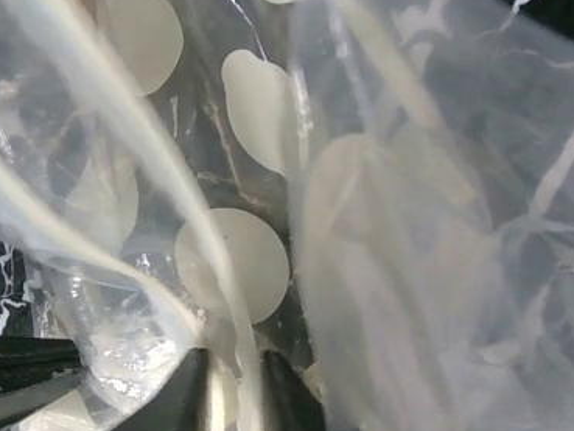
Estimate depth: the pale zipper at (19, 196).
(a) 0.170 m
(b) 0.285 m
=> a
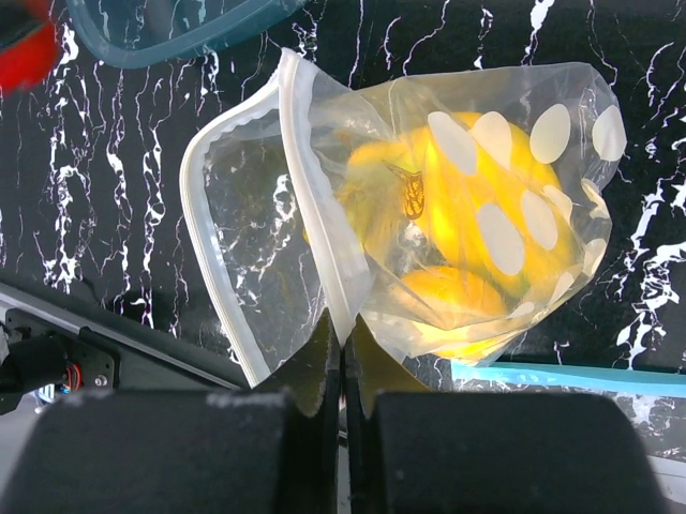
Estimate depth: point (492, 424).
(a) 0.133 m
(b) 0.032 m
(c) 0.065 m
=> b
